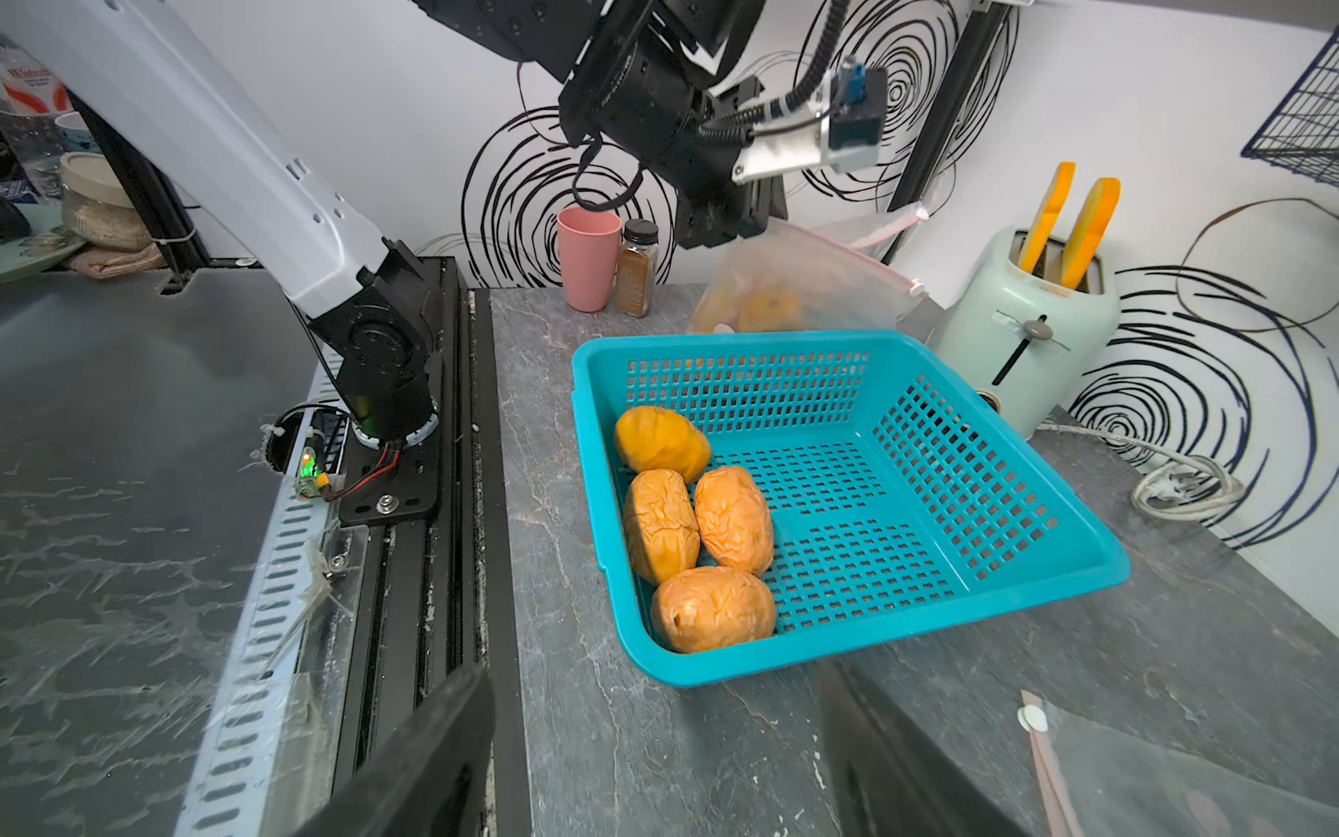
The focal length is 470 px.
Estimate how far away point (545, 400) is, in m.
0.494
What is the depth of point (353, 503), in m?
0.368
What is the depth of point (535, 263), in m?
0.699
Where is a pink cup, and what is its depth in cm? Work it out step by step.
Position in the image: (588, 231)
Endpoints: (559, 255), (615, 264)
Apparent span = sqrt((615 - 559)^2 + (264 - 255)^2) = 57 px
Actual span ≈ 6.9 cm
Depth = focal length * actual span / apparent span = 470 * 6.9 / 57 = 56.9 cm
